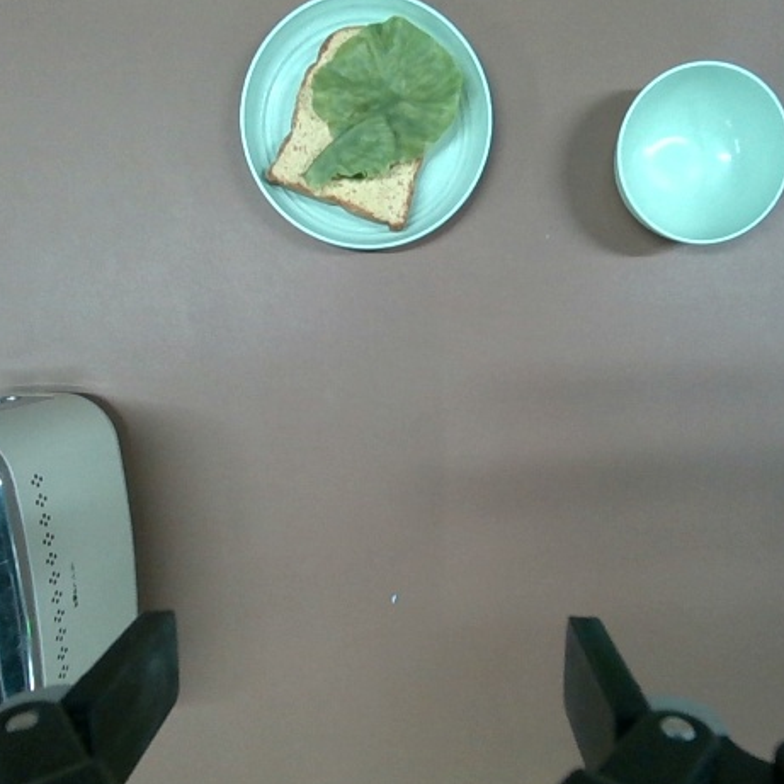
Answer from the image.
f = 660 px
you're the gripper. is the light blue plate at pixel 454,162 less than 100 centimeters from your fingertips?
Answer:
yes
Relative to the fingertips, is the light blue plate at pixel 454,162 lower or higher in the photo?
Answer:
higher
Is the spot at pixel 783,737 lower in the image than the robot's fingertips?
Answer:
yes
